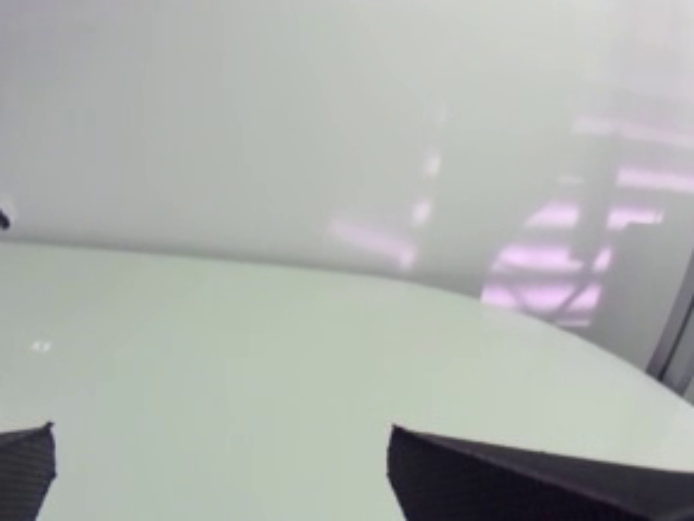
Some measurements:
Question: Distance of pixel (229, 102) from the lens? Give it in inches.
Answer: That's 26.9 in.

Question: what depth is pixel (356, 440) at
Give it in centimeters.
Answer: Roughly 45.1 cm from the viewpoint.

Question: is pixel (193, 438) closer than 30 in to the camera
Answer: Yes

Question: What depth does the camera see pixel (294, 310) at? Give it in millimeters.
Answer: Depth: 648 mm.

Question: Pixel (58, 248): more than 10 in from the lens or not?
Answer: Yes

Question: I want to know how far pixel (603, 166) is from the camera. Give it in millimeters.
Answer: It's 779 mm away.

